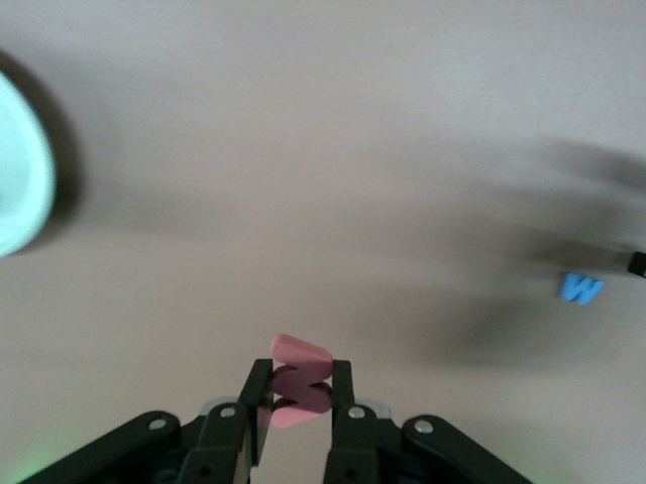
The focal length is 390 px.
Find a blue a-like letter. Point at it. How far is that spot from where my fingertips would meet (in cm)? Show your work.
Where the fingertips would meet: pixel (301, 394), depth ≈ 16.4 cm
Blue a-like letter: pixel (579, 287), depth ≈ 42.3 cm
Forward = object depth − fingertip depth = 42.3 − 16.4 = 25.9 cm
Right of the fingertips ≈ 28.7 cm
Down from the fingertips ≈ -1.7 cm
Total distance = √(forward² + right² + down²) = √(25.9² + 28.7² + (-1.7)²) = 38.7 cm
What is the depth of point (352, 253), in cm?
40.2
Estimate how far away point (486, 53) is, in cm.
33.6
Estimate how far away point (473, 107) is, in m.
0.353
